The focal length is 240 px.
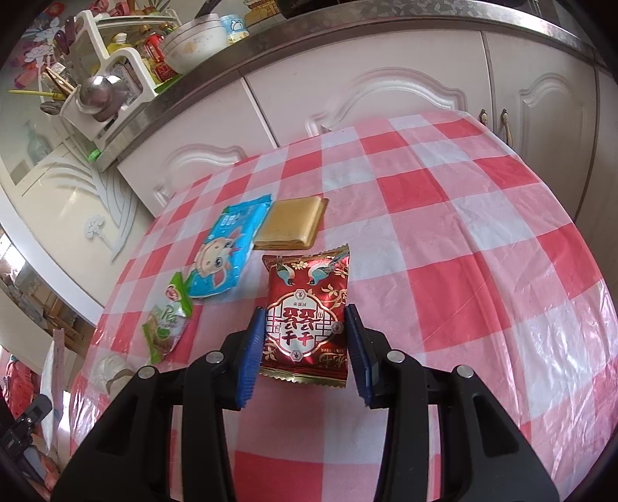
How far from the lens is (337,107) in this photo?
328 mm

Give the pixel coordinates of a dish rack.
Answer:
(99,47)

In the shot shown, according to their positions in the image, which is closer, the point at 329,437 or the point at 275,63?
the point at 329,437

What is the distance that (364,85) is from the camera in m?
0.292

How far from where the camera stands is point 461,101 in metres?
0.272

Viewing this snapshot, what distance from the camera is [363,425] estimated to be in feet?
0.305

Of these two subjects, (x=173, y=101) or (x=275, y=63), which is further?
(x=173, y=101)

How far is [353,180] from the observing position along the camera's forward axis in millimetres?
231

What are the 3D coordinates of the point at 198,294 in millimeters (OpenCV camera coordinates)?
(-94, 37, 190)

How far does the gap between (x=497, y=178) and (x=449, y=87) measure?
23.1 cm

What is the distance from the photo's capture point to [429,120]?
27.3 centimetres

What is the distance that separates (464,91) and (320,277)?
40.1 centimetres

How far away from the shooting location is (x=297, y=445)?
0.095m

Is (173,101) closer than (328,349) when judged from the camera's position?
No

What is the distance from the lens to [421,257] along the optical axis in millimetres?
145

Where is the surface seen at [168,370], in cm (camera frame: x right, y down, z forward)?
(-11.5, 10.0, 15.7)

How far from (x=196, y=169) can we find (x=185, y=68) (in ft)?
0.708

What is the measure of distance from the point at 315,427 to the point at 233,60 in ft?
1.392

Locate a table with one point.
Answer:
(482, 239)
